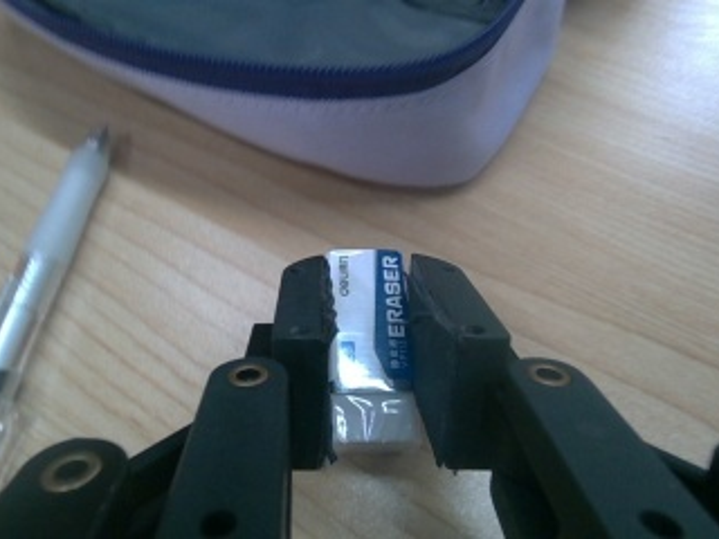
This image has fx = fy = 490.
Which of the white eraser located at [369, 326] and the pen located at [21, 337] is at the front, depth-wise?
the white eraser
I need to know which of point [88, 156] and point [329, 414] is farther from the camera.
point [88, 156]
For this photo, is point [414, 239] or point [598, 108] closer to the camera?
point [414, 239]
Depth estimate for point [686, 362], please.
4.5 in
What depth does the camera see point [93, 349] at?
4.5 in
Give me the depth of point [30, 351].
4.5 in
